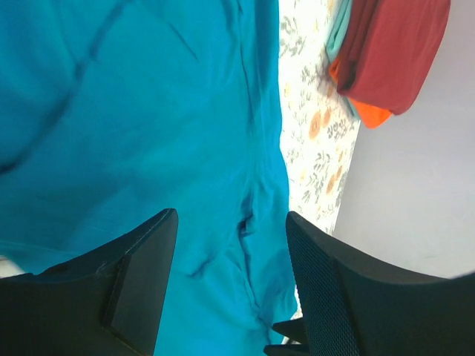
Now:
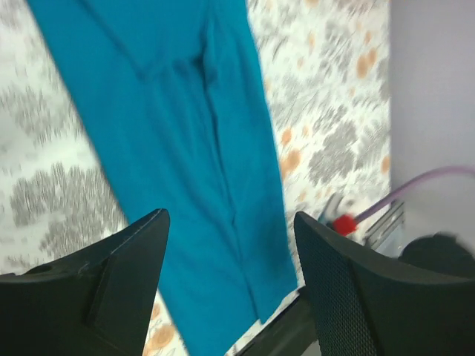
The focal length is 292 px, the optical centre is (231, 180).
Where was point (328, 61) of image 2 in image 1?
[310, 189]
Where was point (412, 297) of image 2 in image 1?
on the gripper
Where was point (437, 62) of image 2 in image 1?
[386, 185]
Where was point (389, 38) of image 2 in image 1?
[352, 152]
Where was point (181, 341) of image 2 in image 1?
out of view
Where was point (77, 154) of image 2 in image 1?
out of view
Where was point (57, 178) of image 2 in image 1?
out of view
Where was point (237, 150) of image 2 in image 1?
[218, 317]
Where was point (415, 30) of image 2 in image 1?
[375, 151]
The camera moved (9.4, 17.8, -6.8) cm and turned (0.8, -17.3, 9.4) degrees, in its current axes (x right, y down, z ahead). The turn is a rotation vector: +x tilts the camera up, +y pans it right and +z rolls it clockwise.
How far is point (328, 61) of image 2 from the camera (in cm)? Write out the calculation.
Same point in image 1: (310, 189)
Lens distortion: small
Without the rotation = (310, 189) rotated by (-0.8, 17.3, -9.4) degrees = (417, 172)
Parallax in y = 172 - 61 = 111 px
Pixels from centre = 172 - 180 = -8 px
Depth = (focal length * move down - pixels from centre * move ahead) / parallax = (292 * 17.8 - (-8) * (-6.8)) / 111 = (5197.6 - 54.4) / 111 = 5143.2 / 111 = 46.3 cm
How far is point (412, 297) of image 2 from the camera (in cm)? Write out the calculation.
Same point in image 1: it moves with the camera, so can't triangulate
Depth: about 5.0 cm
